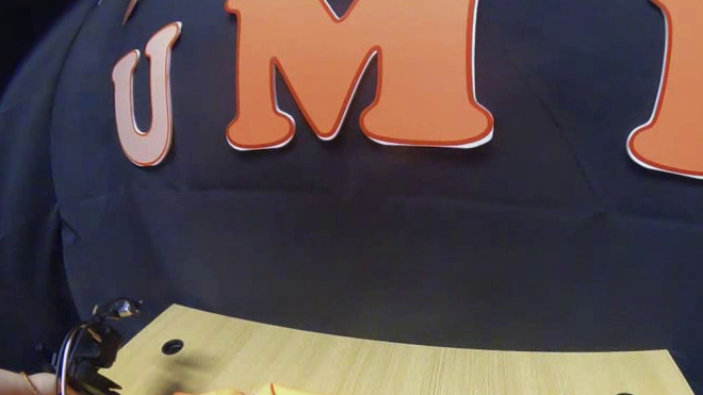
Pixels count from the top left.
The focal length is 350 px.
Find the depth of pixel (429, 203). A rough figure will do. Reply in plain English. Answer: Maybe 0.40 meters.
Which is closer: pixel (471, 135), pixel (259, 114)? Reply in plain English. Answer: That would be pixel (471, 135).
What is the distance between the camera and pixel (594, 89)? A rough figure will do. Reply in plain English. Answer: Approximately 0.28 meters.
hey which is further back, pixel (358, 341) or pixel (453, 18)
Reply in plain English. Answer: I think pixel (358, 341).
how far apart pixel (429, 203) and pixel (453, 18)
A rough figure will do. Reply in plain English. Answer: ~0.25 meters
